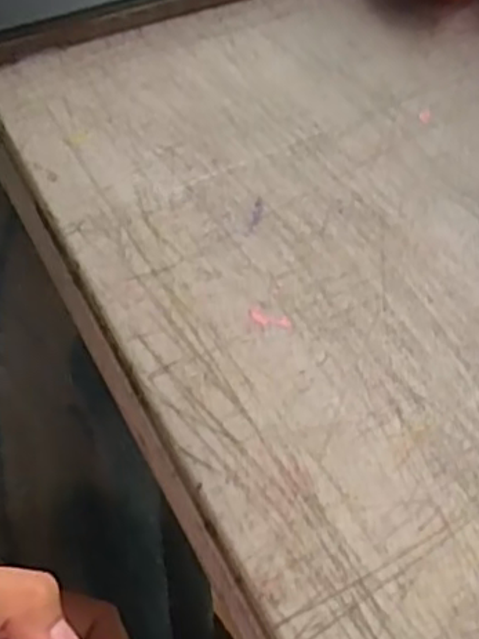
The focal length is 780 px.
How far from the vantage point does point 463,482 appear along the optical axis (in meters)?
0.233

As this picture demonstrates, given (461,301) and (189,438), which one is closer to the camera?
(189,438)

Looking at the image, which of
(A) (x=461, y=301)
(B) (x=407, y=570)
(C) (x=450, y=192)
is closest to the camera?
(B) (x=407, y=570)

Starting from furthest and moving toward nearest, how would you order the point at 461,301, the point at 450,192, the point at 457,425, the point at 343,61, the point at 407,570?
the point at 343,61 → the point at 450,192 → the point at 461,301 → the point at 457,425 → the point at 407,570

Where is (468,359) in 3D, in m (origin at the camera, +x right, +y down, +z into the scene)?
(0.077, 0.014, 0.257)

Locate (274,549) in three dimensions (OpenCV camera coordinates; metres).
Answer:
(0.010, 0.068, 0.224)

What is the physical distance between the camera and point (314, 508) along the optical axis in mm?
229

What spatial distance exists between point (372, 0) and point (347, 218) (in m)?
0.133

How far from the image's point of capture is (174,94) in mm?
326

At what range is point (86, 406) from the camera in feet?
1.274

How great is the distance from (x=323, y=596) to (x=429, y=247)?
0.437ft

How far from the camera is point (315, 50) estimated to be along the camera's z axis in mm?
345

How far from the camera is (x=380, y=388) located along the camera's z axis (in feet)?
0.823

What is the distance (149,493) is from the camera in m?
0.418

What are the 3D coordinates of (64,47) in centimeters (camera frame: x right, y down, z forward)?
(-7.2, -11.2, 33.7)

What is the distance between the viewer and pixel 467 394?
0.250m

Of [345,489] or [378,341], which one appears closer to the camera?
[345,489]

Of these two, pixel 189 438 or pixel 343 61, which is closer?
pixel 189 438

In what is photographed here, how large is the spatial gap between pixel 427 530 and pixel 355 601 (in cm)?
3.0

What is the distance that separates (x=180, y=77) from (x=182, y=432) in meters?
0.161

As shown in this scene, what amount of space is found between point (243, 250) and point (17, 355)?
0.139 m

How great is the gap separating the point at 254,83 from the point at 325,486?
177 millimetres

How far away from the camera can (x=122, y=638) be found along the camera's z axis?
0.963 ft
